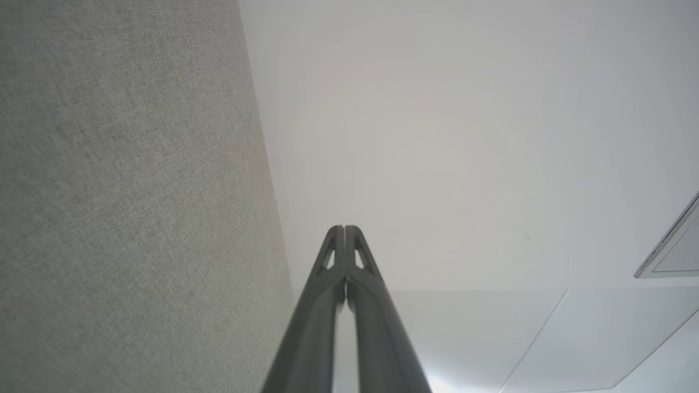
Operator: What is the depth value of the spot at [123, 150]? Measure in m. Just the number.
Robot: 0.157
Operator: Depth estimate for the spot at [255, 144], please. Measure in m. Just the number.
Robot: 0.368
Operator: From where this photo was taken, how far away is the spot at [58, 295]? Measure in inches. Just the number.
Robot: 4.9
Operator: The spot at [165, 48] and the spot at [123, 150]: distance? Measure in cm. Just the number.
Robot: 8.7
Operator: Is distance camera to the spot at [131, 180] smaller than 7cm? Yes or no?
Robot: no
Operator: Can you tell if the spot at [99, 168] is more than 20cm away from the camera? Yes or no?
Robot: no
